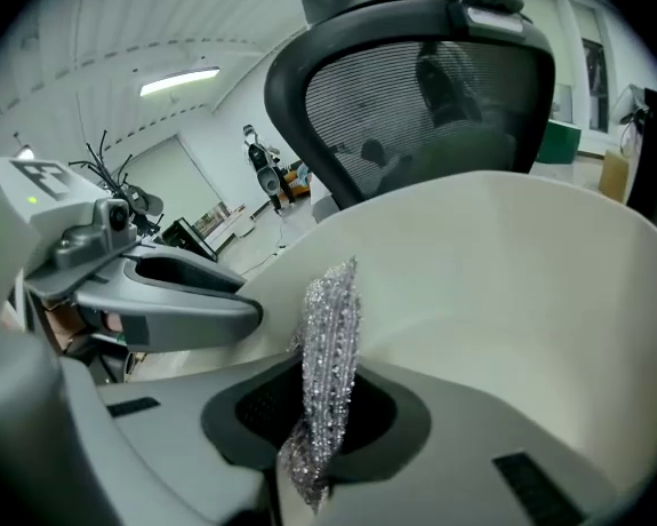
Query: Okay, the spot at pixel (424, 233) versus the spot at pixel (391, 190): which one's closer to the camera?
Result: the spot at pixel (424, 233)
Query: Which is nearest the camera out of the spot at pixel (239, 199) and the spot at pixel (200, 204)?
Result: the spot at pixel (200, 204)
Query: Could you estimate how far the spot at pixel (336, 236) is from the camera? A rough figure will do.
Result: 132 millimetres
